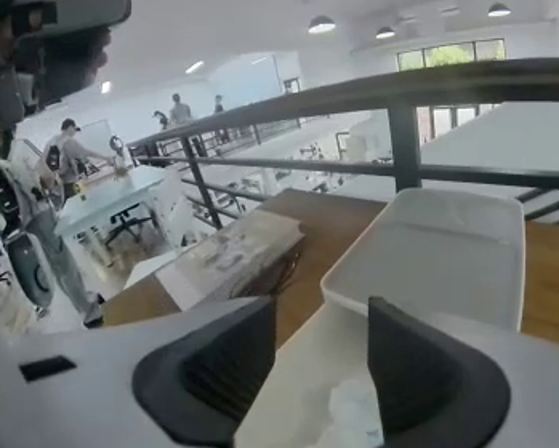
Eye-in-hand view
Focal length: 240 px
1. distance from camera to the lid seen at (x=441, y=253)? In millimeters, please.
Roughly 250 mm
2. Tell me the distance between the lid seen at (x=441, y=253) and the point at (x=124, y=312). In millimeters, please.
Roughly 580 mm
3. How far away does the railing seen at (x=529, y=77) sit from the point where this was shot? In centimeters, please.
Roughly 22.3 cm
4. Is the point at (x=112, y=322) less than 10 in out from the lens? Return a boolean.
False
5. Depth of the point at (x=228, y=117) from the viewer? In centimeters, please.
Roughly 96.4 cm
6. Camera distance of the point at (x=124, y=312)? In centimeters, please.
Roughly 47.4 cm
